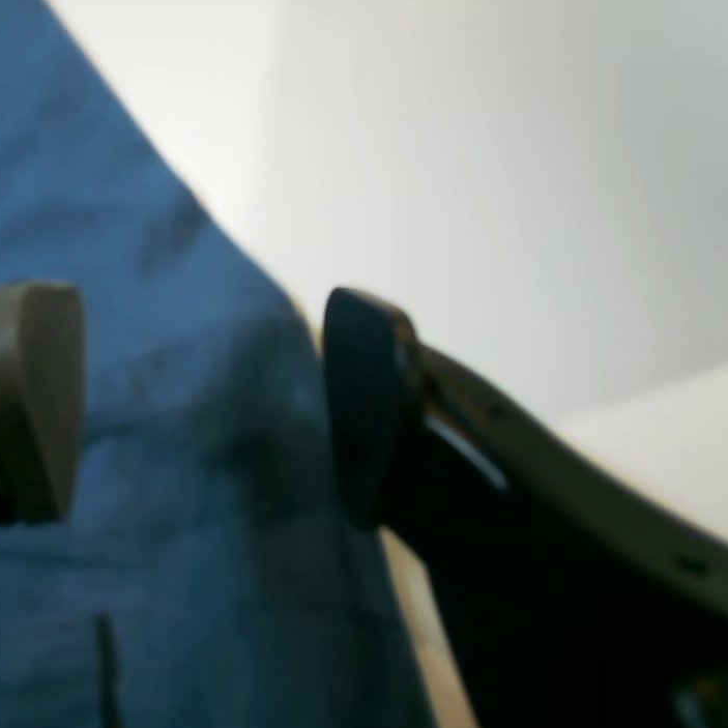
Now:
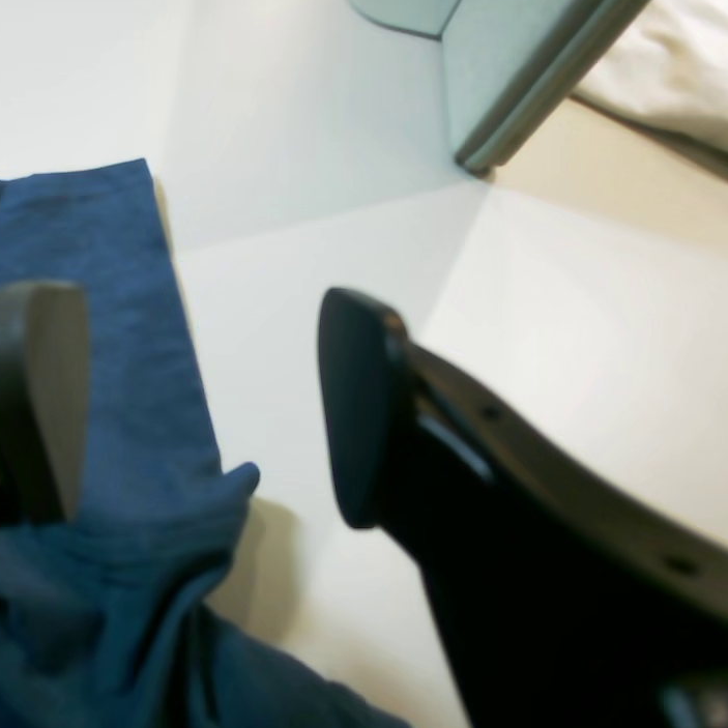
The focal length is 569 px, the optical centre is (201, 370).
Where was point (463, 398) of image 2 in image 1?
on the gripper
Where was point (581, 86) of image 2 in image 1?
out of view
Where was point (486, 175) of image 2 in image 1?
out of view
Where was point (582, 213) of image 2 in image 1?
out of view
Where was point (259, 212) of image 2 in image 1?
hidden
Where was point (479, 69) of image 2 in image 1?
out of view
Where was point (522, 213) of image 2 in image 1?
out of view
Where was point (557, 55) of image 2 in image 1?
out of view
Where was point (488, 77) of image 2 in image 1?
out of view
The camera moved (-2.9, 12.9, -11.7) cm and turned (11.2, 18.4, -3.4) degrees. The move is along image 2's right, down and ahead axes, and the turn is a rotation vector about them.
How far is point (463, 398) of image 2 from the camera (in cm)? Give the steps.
Match in image 1: it moves with the camera, so can't triangulate
Depth ≈ 7.9 cm
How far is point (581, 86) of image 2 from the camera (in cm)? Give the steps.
Match in image 1: out of view, so can't triangulate
Depth ≈ 35.1 cm
